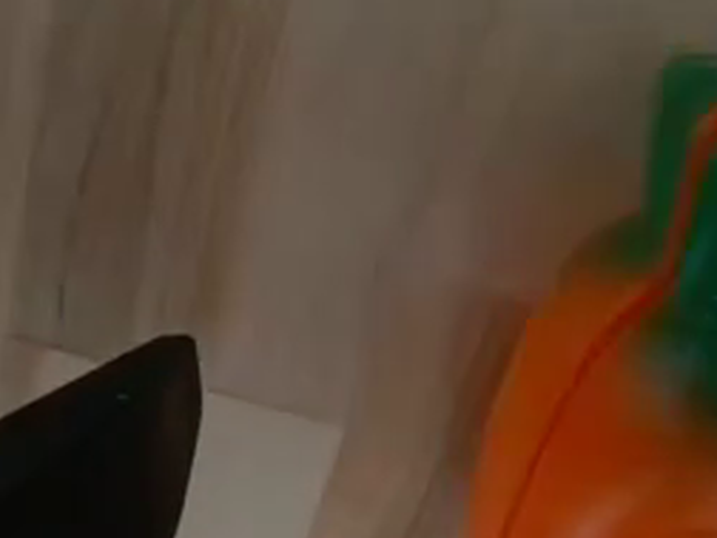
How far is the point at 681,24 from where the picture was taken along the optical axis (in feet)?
0.322

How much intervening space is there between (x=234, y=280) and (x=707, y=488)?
6.1cm

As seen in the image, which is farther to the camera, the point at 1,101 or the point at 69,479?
the point at 1,101

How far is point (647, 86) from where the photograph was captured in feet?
0.334

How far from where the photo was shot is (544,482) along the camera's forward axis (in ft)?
0.306

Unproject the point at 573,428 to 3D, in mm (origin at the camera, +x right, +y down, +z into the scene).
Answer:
(22, 16, 91)

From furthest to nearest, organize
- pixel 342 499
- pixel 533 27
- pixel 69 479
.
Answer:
pixel 342 499 > pixel 533 27 > pixel 69 479

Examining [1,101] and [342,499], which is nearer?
[1,101]

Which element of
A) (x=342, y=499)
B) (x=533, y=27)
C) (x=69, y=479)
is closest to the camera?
(x=69, y=479)

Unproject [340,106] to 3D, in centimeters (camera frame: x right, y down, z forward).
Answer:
(-0.2, -1.9, 10.6)

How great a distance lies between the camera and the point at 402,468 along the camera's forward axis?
0.129m

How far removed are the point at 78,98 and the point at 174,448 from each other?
0.041m

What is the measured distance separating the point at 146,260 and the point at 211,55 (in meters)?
0.028

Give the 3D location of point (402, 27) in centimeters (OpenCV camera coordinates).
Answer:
(0.5, -2.7, 10.1)

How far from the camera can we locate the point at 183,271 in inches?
4.63

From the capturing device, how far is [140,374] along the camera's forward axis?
9.6cm

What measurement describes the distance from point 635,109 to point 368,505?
6.7 centimetres

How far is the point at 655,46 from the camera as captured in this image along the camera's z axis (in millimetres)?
100

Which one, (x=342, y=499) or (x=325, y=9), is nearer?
(x=325, y=9)

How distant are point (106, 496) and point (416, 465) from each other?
53 millimetres

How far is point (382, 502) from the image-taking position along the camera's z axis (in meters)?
0.132

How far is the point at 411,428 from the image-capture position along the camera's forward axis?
0.414 ft
